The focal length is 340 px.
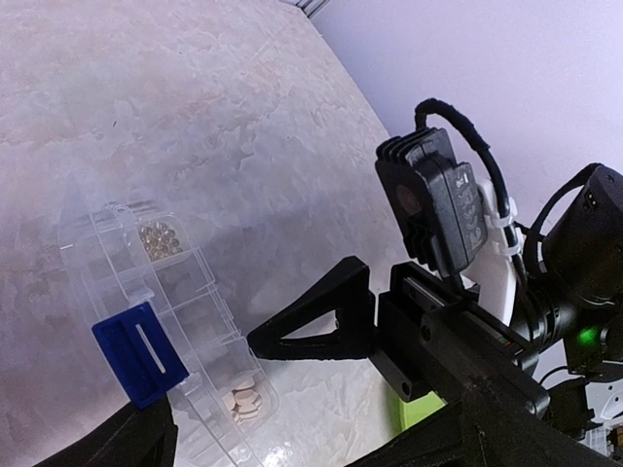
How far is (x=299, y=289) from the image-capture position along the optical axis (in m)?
0.248

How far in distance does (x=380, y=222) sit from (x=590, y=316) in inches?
9.60

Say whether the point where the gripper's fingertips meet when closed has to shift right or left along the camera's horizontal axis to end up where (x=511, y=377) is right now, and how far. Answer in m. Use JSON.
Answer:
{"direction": "right", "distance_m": 0.070}

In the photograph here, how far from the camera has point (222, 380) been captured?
177 millimetres

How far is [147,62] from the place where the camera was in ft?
0.747

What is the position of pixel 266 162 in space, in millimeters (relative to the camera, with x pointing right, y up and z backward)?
(-38, 59, -279)

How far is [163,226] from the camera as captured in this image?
0.191 m

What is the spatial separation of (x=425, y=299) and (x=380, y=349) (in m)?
0.049

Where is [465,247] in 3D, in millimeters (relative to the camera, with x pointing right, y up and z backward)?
(57, -5, -120)

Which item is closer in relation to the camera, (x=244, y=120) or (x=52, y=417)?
(x=52, y=417)

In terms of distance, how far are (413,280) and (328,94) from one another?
313 mm

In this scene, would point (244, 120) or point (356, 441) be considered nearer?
point (356, 441)

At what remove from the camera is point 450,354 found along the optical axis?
0.133m

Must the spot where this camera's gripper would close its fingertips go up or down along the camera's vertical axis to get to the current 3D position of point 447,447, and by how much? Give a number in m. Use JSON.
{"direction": "down", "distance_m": 0.018}

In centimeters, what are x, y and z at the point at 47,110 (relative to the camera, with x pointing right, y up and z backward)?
(-16.2, 7.5, -15.6)

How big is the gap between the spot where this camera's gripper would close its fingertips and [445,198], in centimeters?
7.7

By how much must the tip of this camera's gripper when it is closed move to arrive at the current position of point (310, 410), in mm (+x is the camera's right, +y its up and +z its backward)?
(-3, -67, -115)

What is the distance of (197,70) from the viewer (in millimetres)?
265

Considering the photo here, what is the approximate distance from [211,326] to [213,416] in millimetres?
52

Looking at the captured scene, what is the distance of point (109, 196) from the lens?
6.79 inches

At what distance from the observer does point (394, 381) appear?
0.596 ft

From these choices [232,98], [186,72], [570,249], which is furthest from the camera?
[232,98]

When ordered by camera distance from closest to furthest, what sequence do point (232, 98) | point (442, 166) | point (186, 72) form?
point (442, 166) < point (186, 72) < point (232, 98)

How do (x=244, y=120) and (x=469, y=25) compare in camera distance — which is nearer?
(x=244, y=120)

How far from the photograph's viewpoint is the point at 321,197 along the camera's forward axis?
1.030ft

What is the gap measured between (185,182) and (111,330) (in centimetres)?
15.4

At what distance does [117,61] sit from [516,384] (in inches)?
11.93
